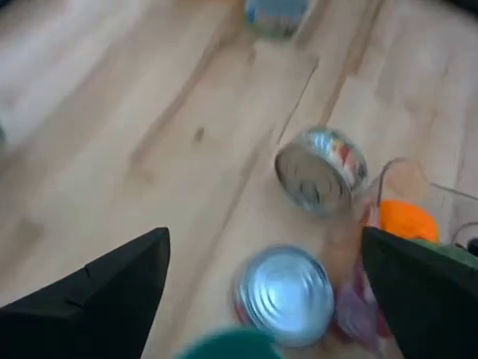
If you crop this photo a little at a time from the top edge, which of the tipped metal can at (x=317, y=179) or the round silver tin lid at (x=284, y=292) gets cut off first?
The tipped metal can.
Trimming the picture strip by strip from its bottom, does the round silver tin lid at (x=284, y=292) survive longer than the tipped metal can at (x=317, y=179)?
No.
